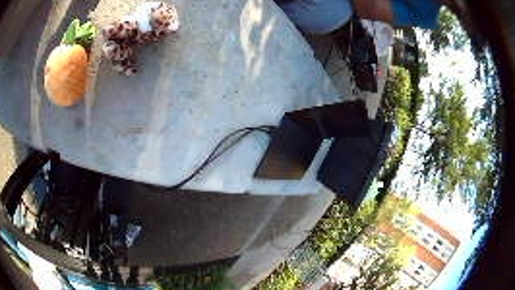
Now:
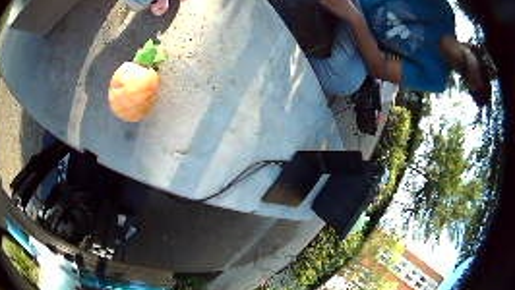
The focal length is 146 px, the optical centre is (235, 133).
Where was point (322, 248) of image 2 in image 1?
[337, 218]
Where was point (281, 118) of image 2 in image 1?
[255, 74]
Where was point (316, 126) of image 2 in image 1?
[305, 83]
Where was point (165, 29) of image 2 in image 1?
[95, 6]
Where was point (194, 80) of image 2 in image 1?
hidden
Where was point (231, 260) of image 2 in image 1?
[247, 242]
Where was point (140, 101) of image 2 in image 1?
[64, 78]
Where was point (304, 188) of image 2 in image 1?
[305, 158]
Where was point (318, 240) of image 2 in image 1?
[332, 211]
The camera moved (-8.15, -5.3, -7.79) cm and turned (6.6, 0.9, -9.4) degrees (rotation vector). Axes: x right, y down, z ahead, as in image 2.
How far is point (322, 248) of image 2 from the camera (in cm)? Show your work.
In image 1: (337, 218)
Lens distortion: too large to triangulate
Depth by eye ~ 274.2 cm
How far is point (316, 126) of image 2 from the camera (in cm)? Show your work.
In image 1: (305, 83)
Lens distortion: too large to triangulate
Depth by eye ~ 57.1 cm
